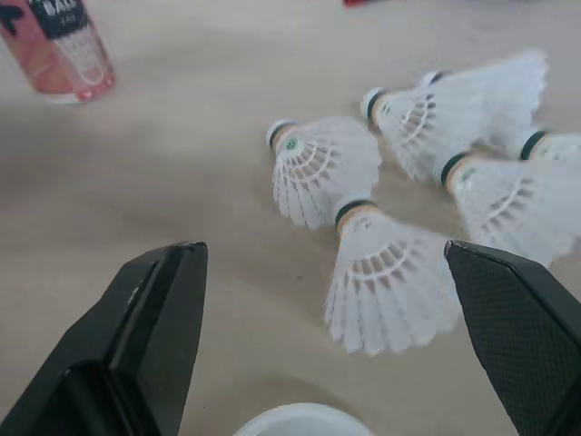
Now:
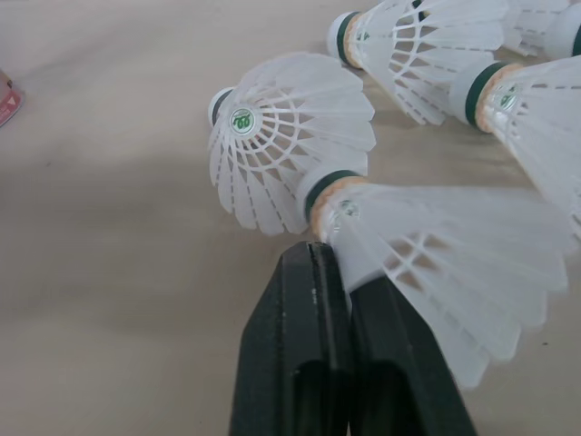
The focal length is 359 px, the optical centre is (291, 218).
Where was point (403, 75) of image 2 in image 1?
[408, 142]
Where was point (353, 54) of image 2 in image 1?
[377, 118]
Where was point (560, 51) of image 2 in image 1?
[514, 152]
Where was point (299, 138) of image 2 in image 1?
[327, 166]
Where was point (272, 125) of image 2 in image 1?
[310, 152]
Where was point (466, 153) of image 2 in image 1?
[436, 204]
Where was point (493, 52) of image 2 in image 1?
[471, 141]
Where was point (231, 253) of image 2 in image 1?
[263, 231]
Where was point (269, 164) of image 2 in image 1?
[304, 178]
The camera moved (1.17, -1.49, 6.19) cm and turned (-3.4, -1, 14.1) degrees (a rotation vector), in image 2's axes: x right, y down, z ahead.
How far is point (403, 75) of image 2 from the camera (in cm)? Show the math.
Match in image 1: (408, 142)
Lens distortion: small
Corrected for the turn = (408, 142) rotated by (3.4, 1, -14.1) degrees = (392, 91)
Parallax in y = 91 - 75 = 16 px
Pixels from centre = 91 - 218 = -127 px
Depth = (focal length · move down - pixels from centre · move ahead) / parallax = (359 · (-1.49) - (-127) · 6.19) / 16 = (-534.91 - (-786.13)) / 16 = 251.22 / 16 = 15.7 cm
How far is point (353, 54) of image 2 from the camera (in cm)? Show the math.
Match in image 1: (377, 118)
Lens distortion: small
Corrected for the turn = (377, 118) rotated by (3.4, 1, -14.1) degrees = (355, 75)
Parallax in y = 75 - 54 = 21 px
Pixels from centre = 75 - 218 = -143 px
Depth = (focal length · move down - pixels from centre · move ahead) / parallax = (359 · (-1.49) - (-143) · 6.19) / 21 = (-534.91 - (-885.17)) / 21 = 350.26 / 21 = 16.7 cm
